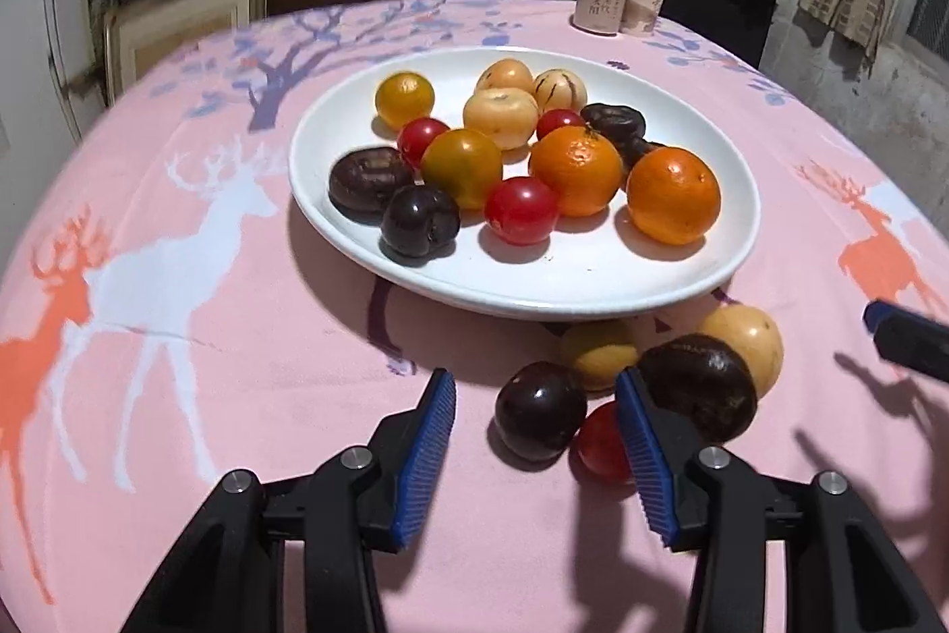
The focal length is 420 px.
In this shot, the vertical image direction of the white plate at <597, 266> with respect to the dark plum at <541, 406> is up.
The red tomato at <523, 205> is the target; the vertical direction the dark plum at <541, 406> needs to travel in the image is up.
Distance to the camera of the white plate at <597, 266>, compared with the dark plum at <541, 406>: farther.
